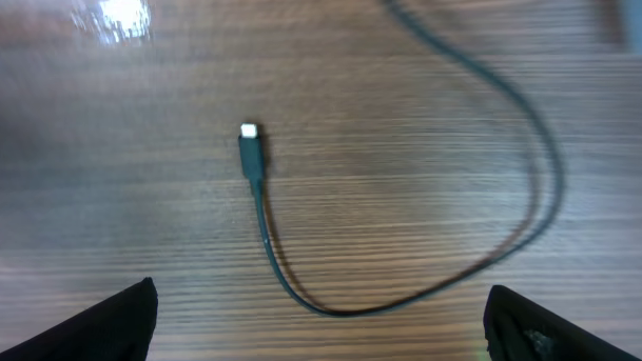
What's the range from the camera to the plug at pixel <251, 146> (inches)? Use a full sentence. The camera is separated from the plug at pixel <251, 146> by 7 in.
How much extra depth does the spot at pixel <417, 291> have over the spot at pixel <121, 88> (inches)? Use a full sentence. Relative to the spot at pixel <121, 88>, the spot at pixel <417, 291> is further back by 3 in.
The spot at pixel <634, 8> and the spot at pixel <581, 127>: which one is nearer to the camera? Use a full sentence. Checking the spot at pixel <634, 8> against the spot at pixel <581, 127>, the one with less depth is the spot at pixel <634, 8>.
At what distance from the camera does the spot at pixel <125, 245> appear (inches)? Use a full sentence. The spot at pixel <125, 245> lies at roughly 8 in from the camera.
What distance separates the spot at pixel <551, 215> from the camera (inches)? Use a full sentence. The spot at pixel <551, 215> is at a depth of 8 in.
Please report the distance between the lens and the spot at pixel <414, 167>. (in inches) Use a full sentence. Measured from the camera, the spot at pixel <414, 167> is 7 in away.
how far away is the plug at pixel <251, 146> from the spot at pixel <121, 88>
(in inches) Use a full sentence. The straight-line distance between the spot at pixel <121, 88> and the plug at pixel <251, 146> is 3 in.
